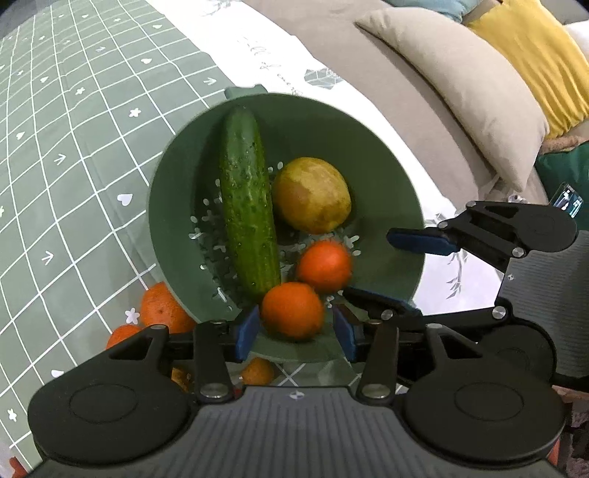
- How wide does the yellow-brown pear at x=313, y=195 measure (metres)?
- 0.059 m
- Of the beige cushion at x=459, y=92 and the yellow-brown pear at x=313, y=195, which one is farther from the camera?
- the beige cushion
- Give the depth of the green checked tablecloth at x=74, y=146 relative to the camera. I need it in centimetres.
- 20.5 cm
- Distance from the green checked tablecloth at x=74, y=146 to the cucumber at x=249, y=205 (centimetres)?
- 21.8 cm
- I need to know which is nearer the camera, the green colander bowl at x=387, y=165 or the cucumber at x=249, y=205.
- the cucumber
